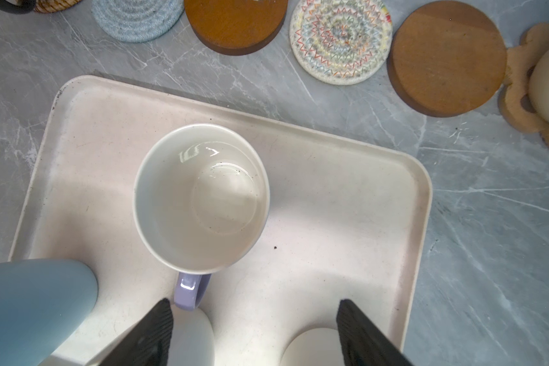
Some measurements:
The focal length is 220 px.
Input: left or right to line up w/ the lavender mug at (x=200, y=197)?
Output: Left.
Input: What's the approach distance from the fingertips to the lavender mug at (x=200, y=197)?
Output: Approximately 13.2 centimetres.
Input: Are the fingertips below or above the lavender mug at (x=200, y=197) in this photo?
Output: Below.
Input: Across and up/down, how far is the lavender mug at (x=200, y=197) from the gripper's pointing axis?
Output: Left by 5.6 centimetres / down by 2.1 centimetres.
